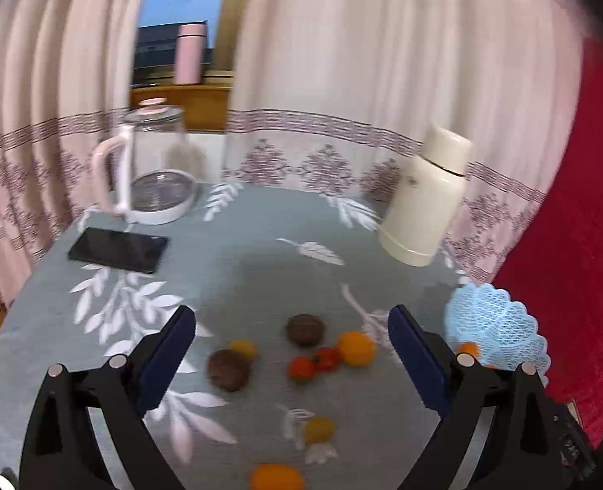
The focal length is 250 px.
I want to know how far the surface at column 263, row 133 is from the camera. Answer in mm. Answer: 527 mm.
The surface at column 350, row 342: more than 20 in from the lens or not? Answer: No.
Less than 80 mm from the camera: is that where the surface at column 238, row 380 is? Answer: No.
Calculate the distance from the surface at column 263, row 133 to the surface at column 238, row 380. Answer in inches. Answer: 20 in.
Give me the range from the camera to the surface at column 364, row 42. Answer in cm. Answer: 41 cm.
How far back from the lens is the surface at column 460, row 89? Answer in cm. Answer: 48 cm.
